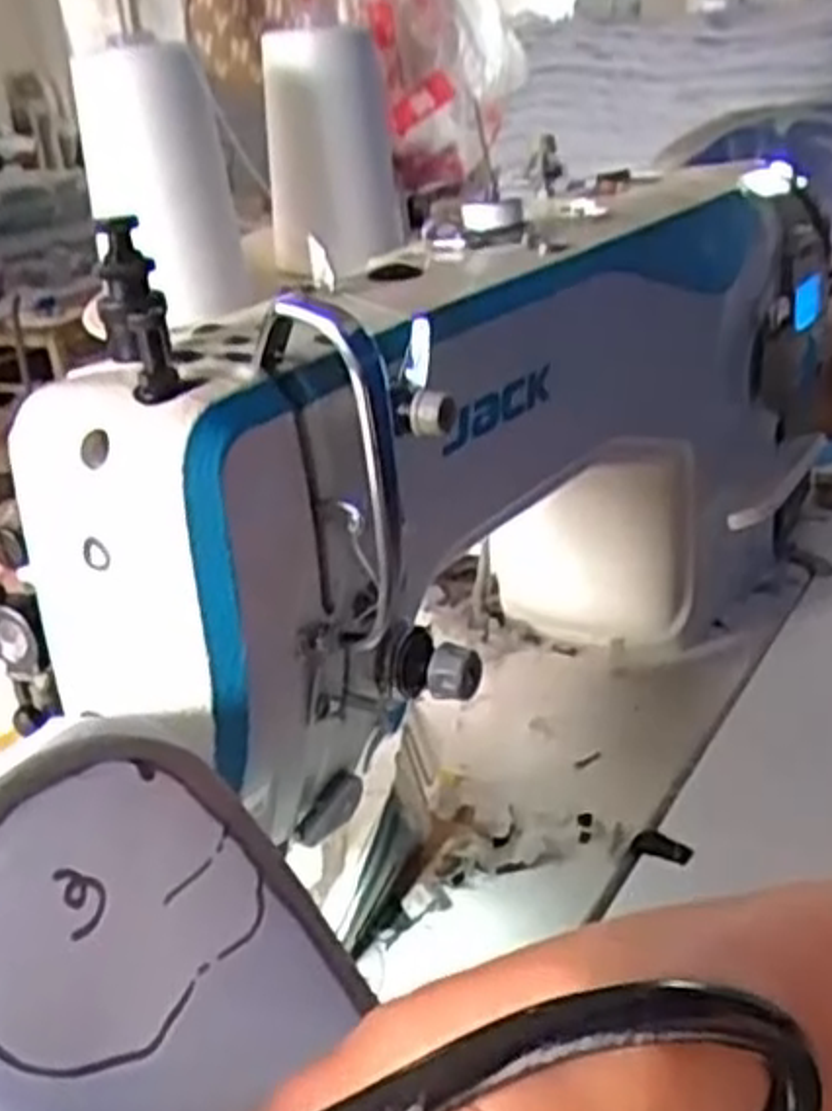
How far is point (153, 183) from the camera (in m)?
0.696
